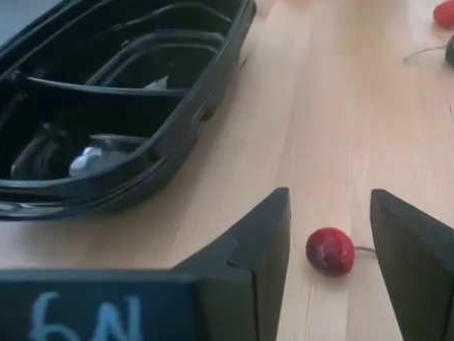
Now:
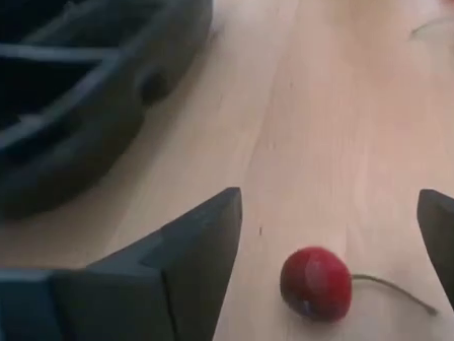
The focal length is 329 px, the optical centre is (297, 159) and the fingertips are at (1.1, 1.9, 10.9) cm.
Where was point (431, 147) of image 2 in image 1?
[416, 154]
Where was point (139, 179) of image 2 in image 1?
[196, 183]
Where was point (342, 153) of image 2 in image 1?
[348, 159]
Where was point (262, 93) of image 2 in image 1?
[285, 111]
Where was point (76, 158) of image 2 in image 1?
[162, 172]
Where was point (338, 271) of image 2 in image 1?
[346, 244]
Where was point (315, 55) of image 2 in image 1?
[326, 79]
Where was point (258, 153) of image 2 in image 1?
[285, 159]
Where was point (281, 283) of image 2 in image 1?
[306, 253]
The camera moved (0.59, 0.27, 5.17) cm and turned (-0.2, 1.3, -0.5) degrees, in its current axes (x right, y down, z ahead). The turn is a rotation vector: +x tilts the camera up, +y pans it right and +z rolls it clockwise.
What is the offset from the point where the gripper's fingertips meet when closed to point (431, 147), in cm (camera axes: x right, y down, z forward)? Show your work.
Match in image 1: (416, 154)
Lens distortion: small
With the camera's turn undone = (416, 154) rotated by (0.2, -1.3, 0.5) degrees = (408, 154)
Shift in x = 408 − 431 = -23 px
Pixels from centre = 408 − 297 = 111 px
Depth = (focal length × move right − pixels from centre × move ahead) ÷ shift = (329 × 0.59 − 111 × 5.17) ÷ (-23) = (194.11 − 573.87) ÷ (-23) = -379.76 ÷ (-23) = 16.5 cm
Right of the camera = (x − centre x) × depth ÷ focal length = (431 − 297) × 16.5 ÷ 329 = 6.7 cm
Down from the camera = (y − centre y) × depth ÷ focal length = (147 − 159) × 16.5 ÷ 329 = -0.6 cm
Offset = (right, down, depth) − fingertips = (6.7, -0.6, 16.5) − (1.1, 1.9, 10.9) = (5.6, -2.5, 5.6) cm
Between the fingers? no
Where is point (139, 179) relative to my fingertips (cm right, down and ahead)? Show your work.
Match in image 1: (196, 183)
Lens distortion: small
With the camera's turn undone = (196, 183) rotated by (0.2, -1.3, 0.5) degrees = (188, 181)
Shift in x = 188 − 139 = 49 px
Pixels from centre = 188 − 297 = -109 px
Depth = (focal length × move right − pixels from centre × move ahead) ÷ shift = (329 × 0.59 − (-109) × 5.17) ÷ 49 = (194.11 − (-563.53)) ÷ 49 = 757.64 ÷ 49 = 15.5 cm
Right of the camera = (x − centre x) × depth ÷ focal length = (139 − 297) × 15.5 ÷ 329 = -7.4 cm
Down from the camera = (y − centre y) × depth ÷ focal length = (179 − 159) × 15.5 ÷ 329 = 0.9 cm
Offset = (right, down, depth) − fingertips = (-7.4, 0.9, 15.5) − (1.1, 1.9, 10.9) = (-8.5, -1.0, 4.6) cm
Between the fingers? no
